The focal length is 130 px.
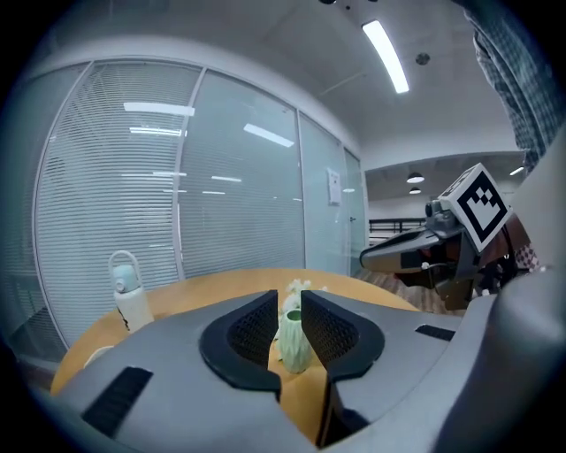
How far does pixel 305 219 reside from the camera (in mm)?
1346

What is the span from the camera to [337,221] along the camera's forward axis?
1770 millimetres

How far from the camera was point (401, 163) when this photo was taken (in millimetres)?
2016

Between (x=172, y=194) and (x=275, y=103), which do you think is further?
(x=275, y=103)

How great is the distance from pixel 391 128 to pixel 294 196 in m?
2.907

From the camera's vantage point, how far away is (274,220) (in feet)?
3.624

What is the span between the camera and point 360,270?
87.69 inches

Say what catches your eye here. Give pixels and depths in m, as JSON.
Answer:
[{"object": "vase", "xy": [294, 340], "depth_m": 0.156}]

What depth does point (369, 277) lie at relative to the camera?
6.261ft

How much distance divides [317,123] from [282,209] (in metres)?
1.405

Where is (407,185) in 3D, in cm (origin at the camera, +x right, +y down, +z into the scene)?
(365.7, -118.9, 315.7)

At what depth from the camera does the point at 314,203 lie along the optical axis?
1.447 meters

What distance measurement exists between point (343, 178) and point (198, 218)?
2.011 metres

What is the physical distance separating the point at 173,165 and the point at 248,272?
0.787 m

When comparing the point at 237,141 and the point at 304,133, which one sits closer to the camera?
the point at 237,141

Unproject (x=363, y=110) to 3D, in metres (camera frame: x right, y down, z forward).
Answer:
(1.660, -2.498, 2.137)

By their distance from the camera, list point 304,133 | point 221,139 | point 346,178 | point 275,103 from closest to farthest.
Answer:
1. point 221,139
2. point 275,103
3. point 304,133
4. point 346,178

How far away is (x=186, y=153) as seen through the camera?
2.178 ft
